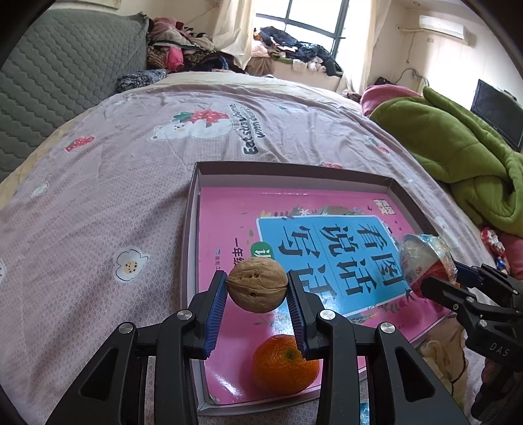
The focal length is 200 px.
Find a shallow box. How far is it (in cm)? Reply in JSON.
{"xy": [193, 209], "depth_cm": 17.8}
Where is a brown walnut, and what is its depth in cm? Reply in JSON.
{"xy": [257, 283], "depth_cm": 10.2}
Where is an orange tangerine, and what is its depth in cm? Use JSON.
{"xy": [283, 364], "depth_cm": 8.9}
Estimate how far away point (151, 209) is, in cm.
18.2
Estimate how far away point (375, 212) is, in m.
0.25
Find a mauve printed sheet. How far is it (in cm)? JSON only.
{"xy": [98, 203], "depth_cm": 17.6}
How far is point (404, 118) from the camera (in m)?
0.50
